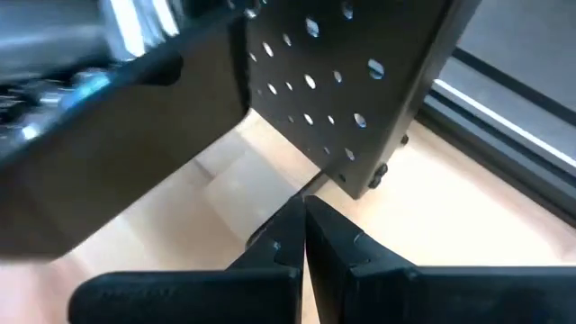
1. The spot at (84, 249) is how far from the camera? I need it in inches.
6.8 in
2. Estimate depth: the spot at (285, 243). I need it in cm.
7.0 cm
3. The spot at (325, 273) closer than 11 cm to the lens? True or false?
True
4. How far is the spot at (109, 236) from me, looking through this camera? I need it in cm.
17.6 cm
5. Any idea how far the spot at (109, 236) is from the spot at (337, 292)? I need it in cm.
16.2 cm
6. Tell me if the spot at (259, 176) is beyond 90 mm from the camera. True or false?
True
